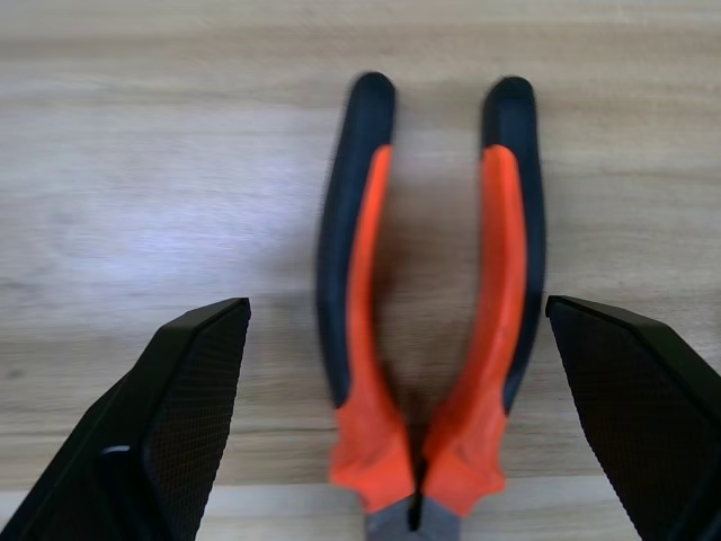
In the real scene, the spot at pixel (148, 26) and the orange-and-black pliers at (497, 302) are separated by 116 mm, point to point.
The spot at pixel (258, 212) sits 119 mm from the camera.
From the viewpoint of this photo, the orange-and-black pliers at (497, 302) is 106 mm away.
